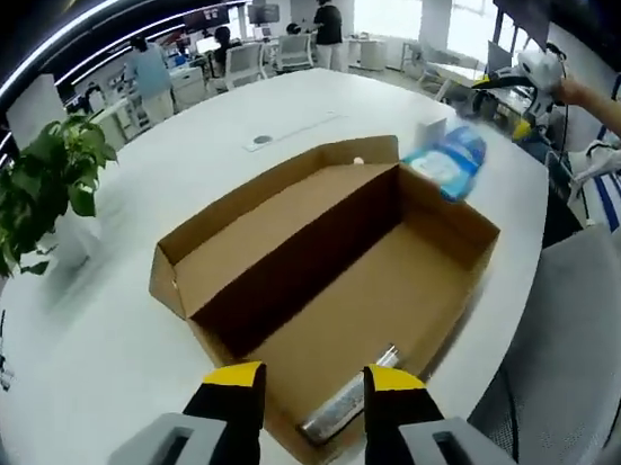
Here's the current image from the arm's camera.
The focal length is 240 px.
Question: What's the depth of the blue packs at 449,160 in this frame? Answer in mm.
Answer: I'd estimate 379 mm.

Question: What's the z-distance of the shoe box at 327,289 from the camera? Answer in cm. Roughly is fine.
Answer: Roughly 27 cm from the viewpoint.

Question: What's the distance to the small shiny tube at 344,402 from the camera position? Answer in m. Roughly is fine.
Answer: Around 0.17 m.

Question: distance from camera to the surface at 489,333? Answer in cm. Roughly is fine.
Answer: 22 cm or so.

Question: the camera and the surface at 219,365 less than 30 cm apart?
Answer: Yes.

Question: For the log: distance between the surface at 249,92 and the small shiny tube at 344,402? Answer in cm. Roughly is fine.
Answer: 99 cm

